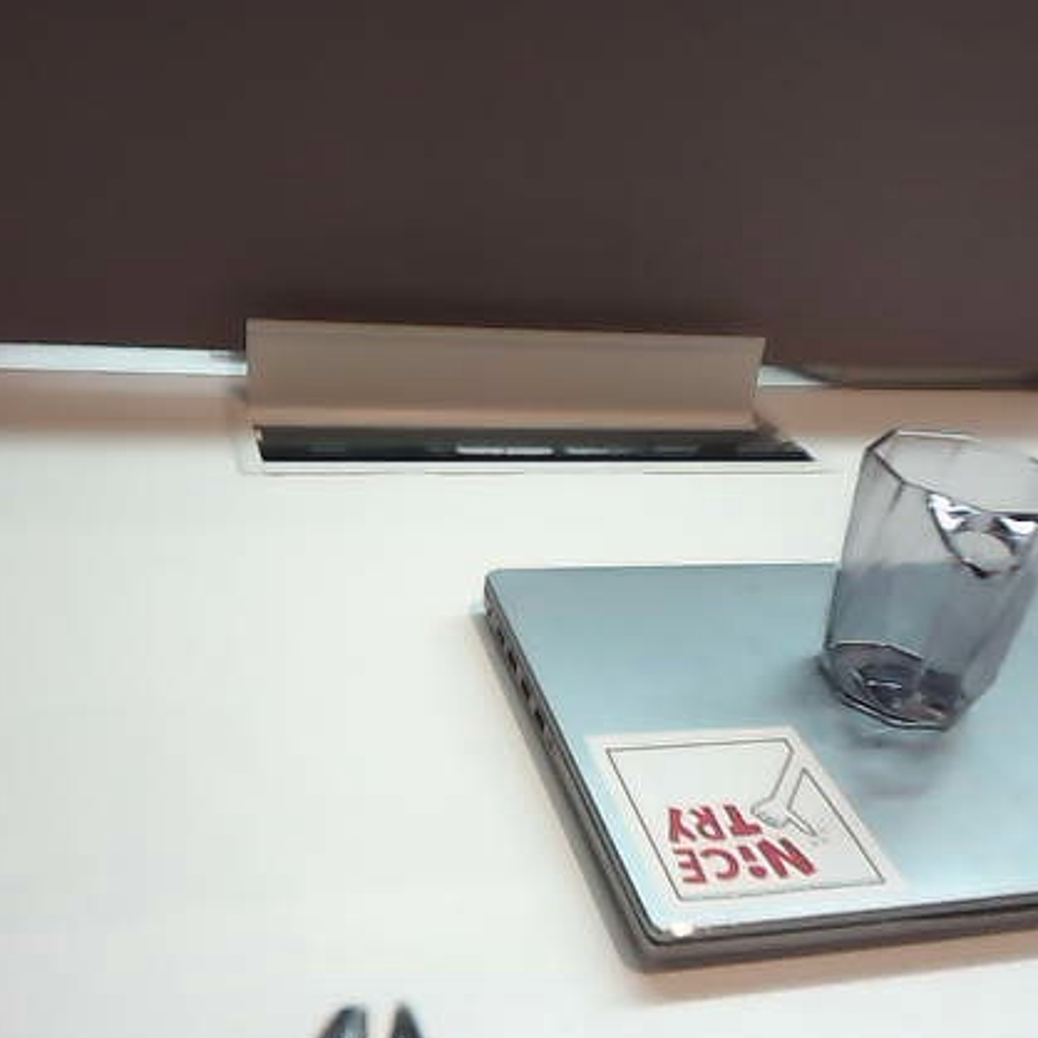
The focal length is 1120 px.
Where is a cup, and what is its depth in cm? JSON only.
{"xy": [957, 520], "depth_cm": 41.4}
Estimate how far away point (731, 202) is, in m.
0.773
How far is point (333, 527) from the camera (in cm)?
60.1
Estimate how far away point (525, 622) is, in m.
0.500
